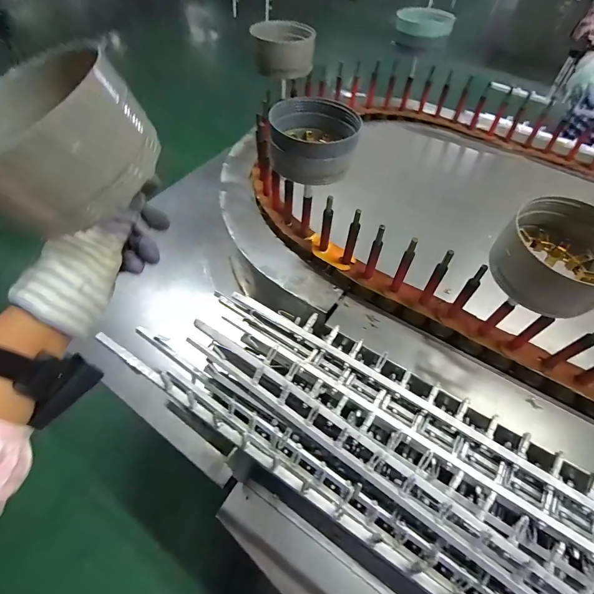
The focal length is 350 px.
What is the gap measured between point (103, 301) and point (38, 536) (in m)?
1.091

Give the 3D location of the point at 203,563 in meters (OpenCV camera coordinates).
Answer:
(-0.297, 0.848, 1.116)

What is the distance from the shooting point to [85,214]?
0.253m

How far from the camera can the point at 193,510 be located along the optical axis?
118.1cm

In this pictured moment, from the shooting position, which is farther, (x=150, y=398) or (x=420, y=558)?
(x=150, y=398)

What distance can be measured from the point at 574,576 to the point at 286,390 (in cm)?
45.0

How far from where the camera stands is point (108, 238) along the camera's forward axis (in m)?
0.301

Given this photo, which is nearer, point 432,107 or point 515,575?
point 515,575

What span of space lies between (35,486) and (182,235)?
0.828m

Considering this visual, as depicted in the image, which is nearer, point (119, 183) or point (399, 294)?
point (119, 183)

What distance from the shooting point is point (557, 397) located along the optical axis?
0.575 m

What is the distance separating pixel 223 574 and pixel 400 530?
88.9 cm

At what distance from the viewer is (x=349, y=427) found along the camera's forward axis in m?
0.528

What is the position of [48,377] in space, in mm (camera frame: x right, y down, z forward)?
(-210, 68, 296)

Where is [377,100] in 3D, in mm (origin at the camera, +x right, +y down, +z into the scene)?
(240, -589, 1048)

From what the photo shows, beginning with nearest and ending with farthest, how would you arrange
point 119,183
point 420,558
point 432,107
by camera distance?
point 119,183, point 420,558, point 432,107

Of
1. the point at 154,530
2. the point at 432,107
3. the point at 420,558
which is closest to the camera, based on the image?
the point at 420,558

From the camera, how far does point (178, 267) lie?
0.912 m

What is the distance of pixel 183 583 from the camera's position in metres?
1.080

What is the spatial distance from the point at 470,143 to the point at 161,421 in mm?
1089

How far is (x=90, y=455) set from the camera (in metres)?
1.093

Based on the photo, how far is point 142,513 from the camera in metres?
1.132

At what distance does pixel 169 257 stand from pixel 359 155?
68.2 cm
